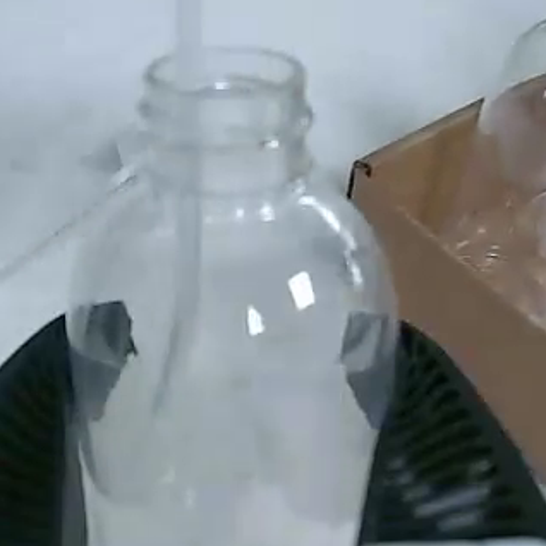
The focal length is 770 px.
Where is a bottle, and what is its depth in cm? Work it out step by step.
Position in the image: (227, 461)
Opposite edges: (72, 348), (394, 348)
Size in the image = 394 - 72 = 322 px
Actual size: about 4.7 cm
Distance = focal length * actual size / size in the image = 770 * 4.7 / 322 = 11.2 cm
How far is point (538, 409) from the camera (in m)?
0.18
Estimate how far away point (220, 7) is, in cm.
36.2
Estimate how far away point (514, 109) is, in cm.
19.0
